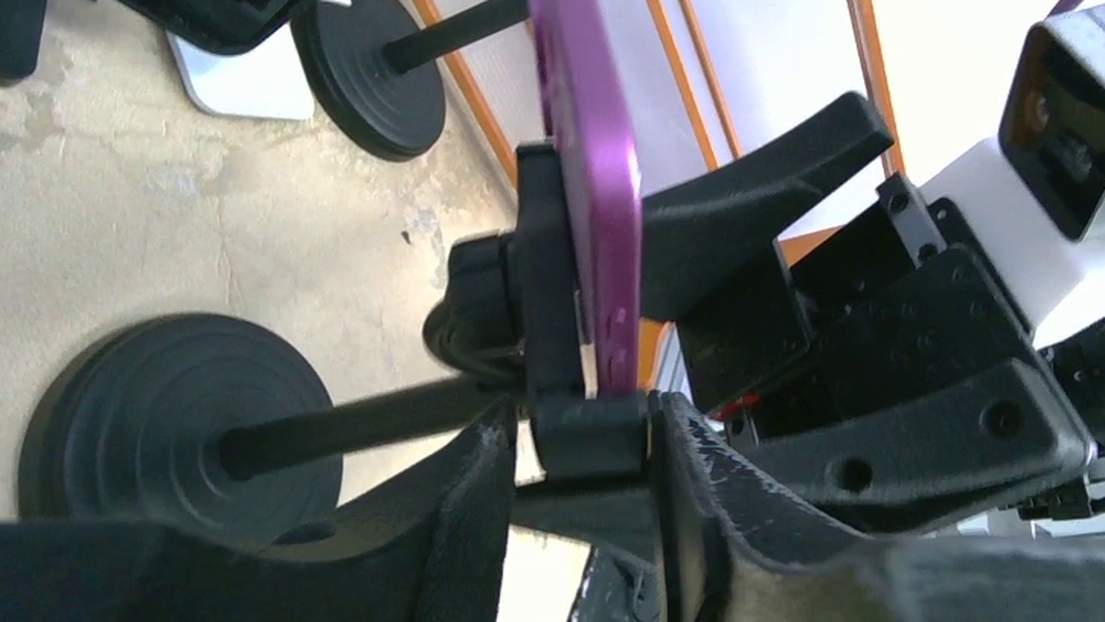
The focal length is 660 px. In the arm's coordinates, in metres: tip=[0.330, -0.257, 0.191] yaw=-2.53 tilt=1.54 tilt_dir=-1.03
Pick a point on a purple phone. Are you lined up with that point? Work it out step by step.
Purple phone: pixel (586, 113)
Going straight down, the gripper lands at: (103, 525)
Offset right in the image ≈ -0.063 m, ignoring height (the point only appears right of the landing spot because of the viewpoint)
Offset up in the image ≈ 0.011 m
Image right, in the arm's axes = (cos(yaw), sin(yaw)) = (cos(-2.53), sin(-2.53)) = (-0.819, -0.574)
Image up, in the arm's axes = (-sin(yaw), cos(yaw)) = (0.574, -0.819)
Move = offset right · image right + offset up · image up = -0.063 · (-0.819, -0.574) + 0.011 · (0.574, -0.819) = (0.058, 0.027) m
Goal = tip + move = (0.330, -0.257) + (0.058, 0.027) = (0.388, -0.230) m
Length of the move = √(0.058² + 0.027²) = 0.064 m
Lined up (within 0.02 m)? 0.064 ≥ 0.02, so no
